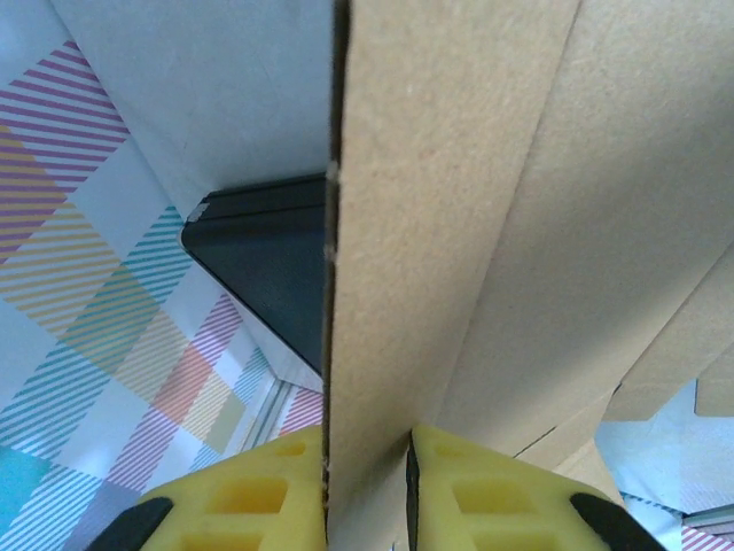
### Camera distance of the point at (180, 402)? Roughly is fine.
~23 in

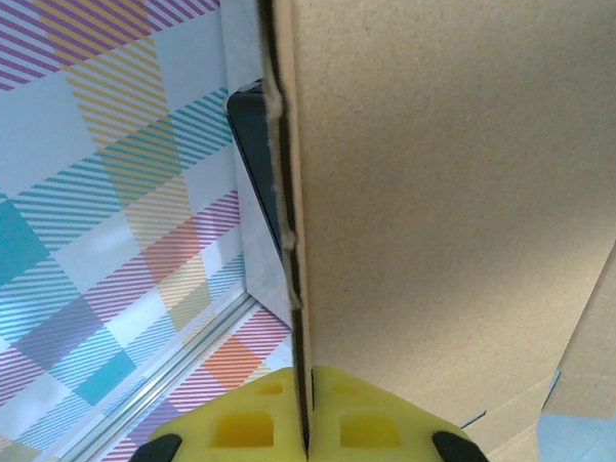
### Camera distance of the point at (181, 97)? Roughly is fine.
~17 in

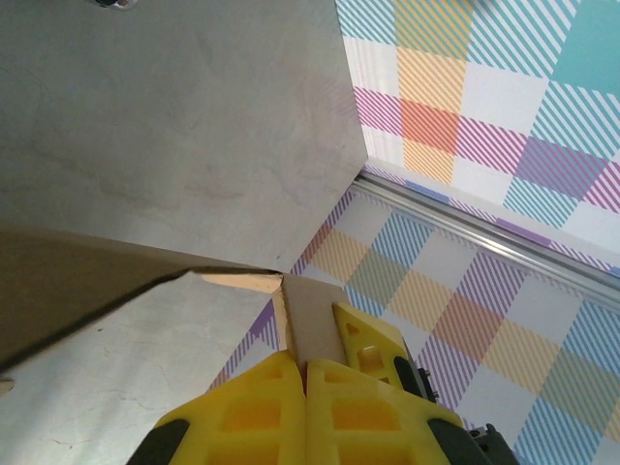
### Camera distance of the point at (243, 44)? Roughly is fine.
~15 in

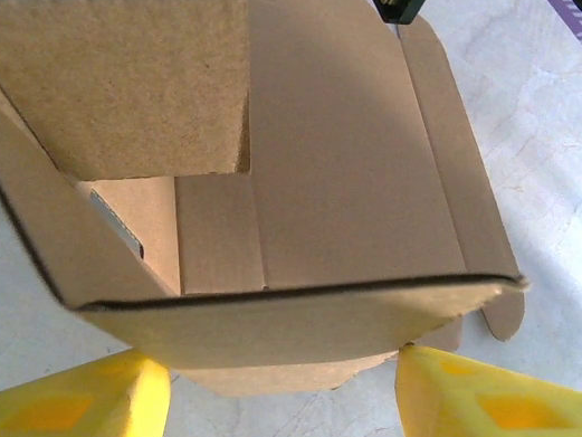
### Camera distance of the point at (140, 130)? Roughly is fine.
~3 in

